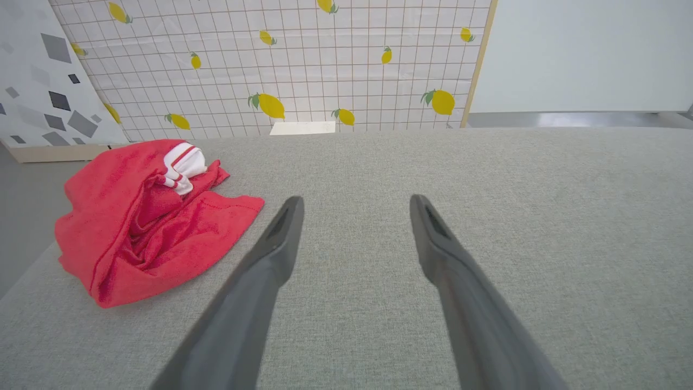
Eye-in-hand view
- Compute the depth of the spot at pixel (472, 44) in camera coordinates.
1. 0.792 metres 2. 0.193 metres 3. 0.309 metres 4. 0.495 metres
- 1
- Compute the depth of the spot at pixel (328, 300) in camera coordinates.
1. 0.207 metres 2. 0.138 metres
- 1
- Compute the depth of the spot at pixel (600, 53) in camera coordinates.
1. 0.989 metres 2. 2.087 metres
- 1
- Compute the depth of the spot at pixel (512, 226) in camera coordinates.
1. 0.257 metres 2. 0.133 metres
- 1
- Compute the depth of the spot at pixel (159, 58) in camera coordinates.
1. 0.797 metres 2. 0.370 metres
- 1
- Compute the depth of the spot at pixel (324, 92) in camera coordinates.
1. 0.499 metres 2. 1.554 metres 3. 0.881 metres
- 3
